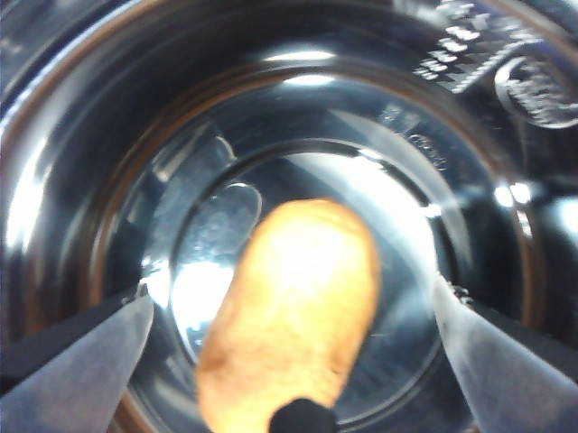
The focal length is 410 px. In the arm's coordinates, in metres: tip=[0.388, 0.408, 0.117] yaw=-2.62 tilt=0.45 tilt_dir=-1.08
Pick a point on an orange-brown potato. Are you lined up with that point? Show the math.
Orange-brown potato: pixel (289, 307)
Going straight down, the gripper lands at: (295, 293)
Offset right in the picture ≈ -0.002 m
Offset up in the picture ≈ -0.003 m
Picture right, in the arm's axes = (cos(yaw), sin(yaw)) = (cos(-2.62), sin(-2.62)) = (-0.867, -0.498)
Picture up, in the arm's axes = (-sin(yaw), cos(yaw)) = (0.498, -0.867)
Move = offset right × picture right + offset up × picture up = -0.002 × (-0.867, -0.498) + (-0.003) × (0.498, -0.867) = (0.000, 0.004) m
New position = tip + move = (0.388, 0.408) + (0.000, 0.004) = (0.388, 0.412) m
Length of the move = √(0.000² + 0.004²) = 0.004 m
Lined up (within 0.02 m)? 0.004 < 0.02, so yes
